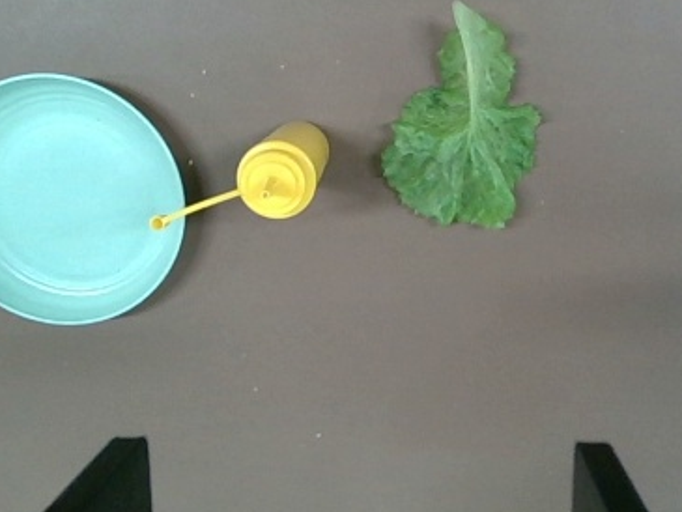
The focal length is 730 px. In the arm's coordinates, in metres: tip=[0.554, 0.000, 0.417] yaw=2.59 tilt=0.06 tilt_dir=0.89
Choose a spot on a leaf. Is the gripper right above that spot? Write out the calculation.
Leaf: pixel (454, 163)
Spot straight below the gripper: (400, 182)
Error right in the image ≈ 0.042 m
Error up in the image ≈ 0.016 m
Image right, in the arm's axes = (cos(yaw), sin(yaw)) = (cos(2.59), sin(2.59)) = (-0.852, 0.524)
Image up, in the arm's axes = (-sin(yaw), cos(yaw)) = (-0.524, -0.852)
Move = error right × image right + error up × image up = 0.042 × (-0.852, 0.524) + 0.016 × (-0.524, -0.852) = (-0.044, 0.008) m
New position = tip + move = (0.554, 0.000) + (-0.044, 0.008) = (0.510, 0.008) m
Length of the move = √((-0.044)² + 0.008²) = 0.045 m
Lined up (within 0.02 m)? 0.045 ≥ 0.02, so no
